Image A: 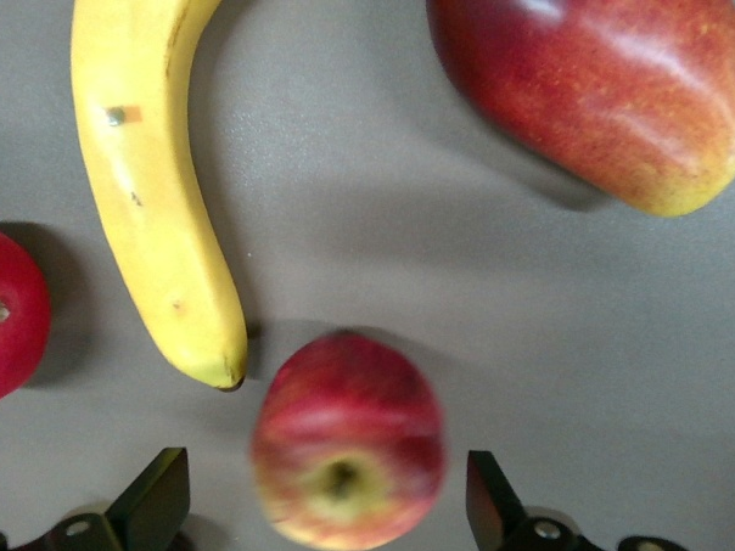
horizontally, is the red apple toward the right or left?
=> left
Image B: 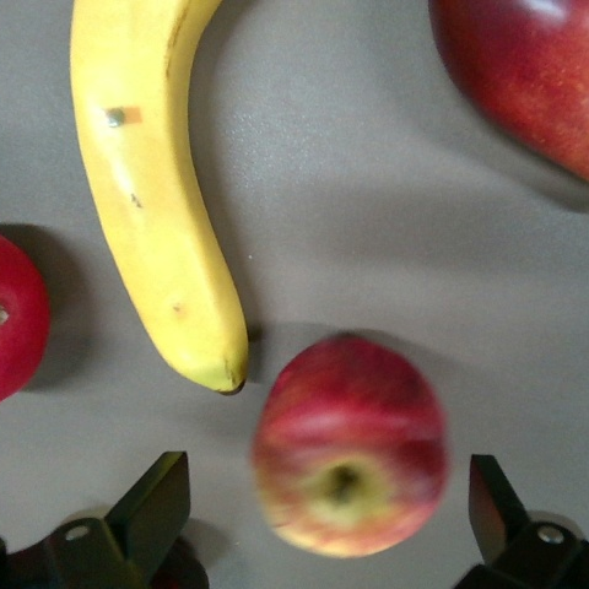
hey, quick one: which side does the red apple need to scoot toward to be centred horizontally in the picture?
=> right
